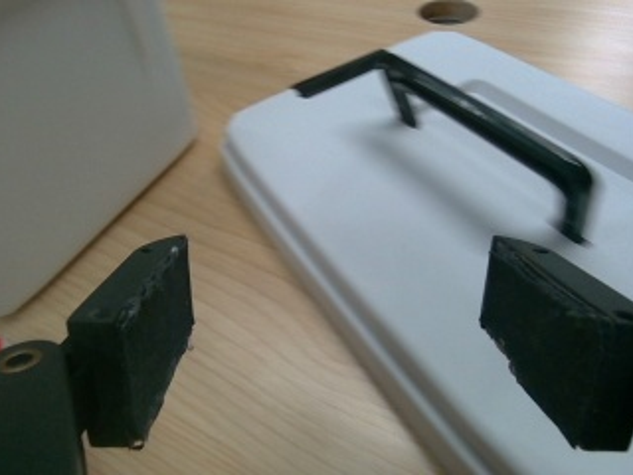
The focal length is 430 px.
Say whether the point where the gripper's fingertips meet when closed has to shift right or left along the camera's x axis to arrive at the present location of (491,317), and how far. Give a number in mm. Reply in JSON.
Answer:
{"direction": "right", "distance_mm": 33}

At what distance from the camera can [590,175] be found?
0.454ft

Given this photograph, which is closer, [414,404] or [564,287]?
[564,287]

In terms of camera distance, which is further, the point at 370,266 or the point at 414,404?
the point at 370,266

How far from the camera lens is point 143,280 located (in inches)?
3.03

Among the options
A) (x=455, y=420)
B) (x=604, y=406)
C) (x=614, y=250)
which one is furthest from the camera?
(x=614, y=250)

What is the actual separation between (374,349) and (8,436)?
0.123 m

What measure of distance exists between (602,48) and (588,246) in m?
0.221

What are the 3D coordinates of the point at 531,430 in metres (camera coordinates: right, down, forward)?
(0.061, 0.055, 0.125)

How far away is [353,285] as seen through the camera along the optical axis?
6.39 inches

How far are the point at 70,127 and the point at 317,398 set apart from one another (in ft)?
0.498

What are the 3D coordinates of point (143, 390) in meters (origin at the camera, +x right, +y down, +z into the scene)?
(-0.029, 0.026, 0.071)

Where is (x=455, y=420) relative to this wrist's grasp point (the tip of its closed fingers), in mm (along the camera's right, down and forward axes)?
(38, 48, 20)

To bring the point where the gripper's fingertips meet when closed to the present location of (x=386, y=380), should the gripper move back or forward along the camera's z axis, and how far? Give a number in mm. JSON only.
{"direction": "forward", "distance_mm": 42}

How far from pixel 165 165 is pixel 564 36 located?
0.301 meters

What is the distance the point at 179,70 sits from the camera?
22.3 cm

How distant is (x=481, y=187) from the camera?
0.189 metres

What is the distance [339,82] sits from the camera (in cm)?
25.1

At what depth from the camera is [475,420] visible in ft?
0.420

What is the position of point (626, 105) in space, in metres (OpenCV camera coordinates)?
(0.187, -0.079, 0.265)

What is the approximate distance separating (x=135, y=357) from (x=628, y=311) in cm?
7.8

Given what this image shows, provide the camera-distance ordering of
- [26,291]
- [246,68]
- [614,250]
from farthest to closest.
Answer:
[246,68]
[26,291]
[614,250]

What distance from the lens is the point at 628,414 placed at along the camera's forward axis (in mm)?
69

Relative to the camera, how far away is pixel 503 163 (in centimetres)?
19.9

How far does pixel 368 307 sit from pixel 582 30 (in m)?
0.304

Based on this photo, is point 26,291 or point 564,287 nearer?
point 564,287

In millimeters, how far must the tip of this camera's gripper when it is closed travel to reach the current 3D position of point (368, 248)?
61
